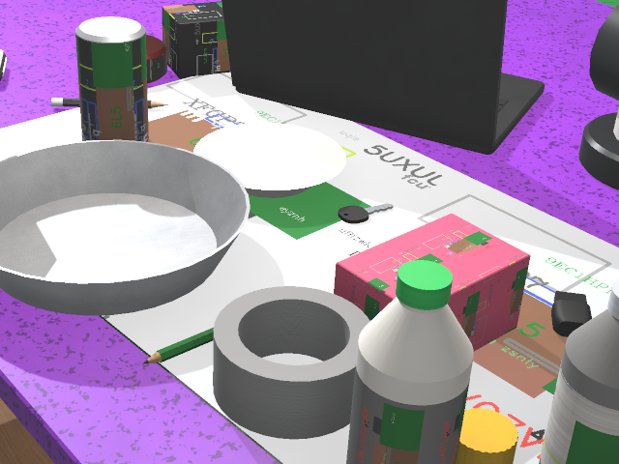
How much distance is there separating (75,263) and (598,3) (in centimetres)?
101.7

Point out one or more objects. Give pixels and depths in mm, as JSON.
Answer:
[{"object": "cap", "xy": [486, 438], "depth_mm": 641}, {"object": "key", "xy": [360, 213], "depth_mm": 930}]

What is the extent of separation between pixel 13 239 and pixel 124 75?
0.20 meters

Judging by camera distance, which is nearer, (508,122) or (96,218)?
(96,218)

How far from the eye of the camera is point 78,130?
1.06 m

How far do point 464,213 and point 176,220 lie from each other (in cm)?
26.5

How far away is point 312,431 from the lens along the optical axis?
670mm

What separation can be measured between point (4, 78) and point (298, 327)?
1.973 feet

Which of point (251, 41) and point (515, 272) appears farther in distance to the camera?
point (251, 41)

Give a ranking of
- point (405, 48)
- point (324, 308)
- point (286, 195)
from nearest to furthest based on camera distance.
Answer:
point (324, 308)
point (286, 195)
point (405, 48)

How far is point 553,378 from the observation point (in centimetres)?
74.1

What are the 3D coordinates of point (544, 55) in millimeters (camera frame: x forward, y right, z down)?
(1333, 305, -230)

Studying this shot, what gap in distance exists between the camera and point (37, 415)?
68.2 cm

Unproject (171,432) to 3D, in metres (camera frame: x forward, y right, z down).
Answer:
(0.673, -0.091, 0.132)

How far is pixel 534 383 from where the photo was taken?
2.412 ft

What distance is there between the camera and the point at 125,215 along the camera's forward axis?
2.964 ft

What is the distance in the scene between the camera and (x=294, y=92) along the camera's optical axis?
44.27 inches

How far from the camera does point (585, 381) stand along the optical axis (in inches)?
22.87
